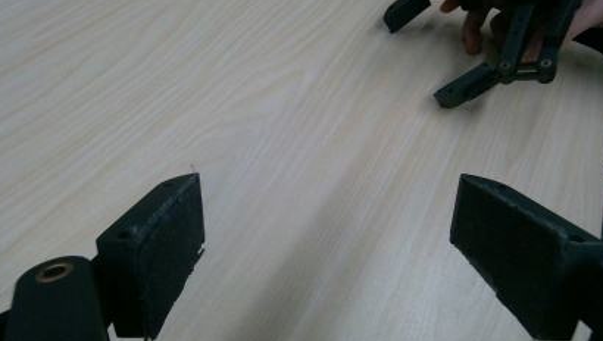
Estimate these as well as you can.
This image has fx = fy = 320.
Determine the distance from point <74, 100> to point <197, 265>.
1) 14.9 cm
2) 28.9 cm
1
what is distance between point <552, 30> and point <168, 128>
1) 9.6 cm
2) 26.1 cm
3) 15.9 cm
4) 5.9 cm
2
which of point <565, 332> and point <197, 265> does the camera see from farther away
1) point <565, 332>
2) point <197, 265>
2
how far away is point <168, 128> from the camera in this shot
1) 35.1 cm
2) 57.2 cm
3) 21.5 cm
3
Point <552, 30> is how far from the camera?
1) 9.7 cm
2) 20.7 cm
2
What is the distance between the camera and point <46, 38>?
1) 42.0 cm
2) 24.5 cm
2
Tell which is farther away: point <115, 13> or point <74, 100>.
1) point <74, 100>
2) point <115, 13>
2
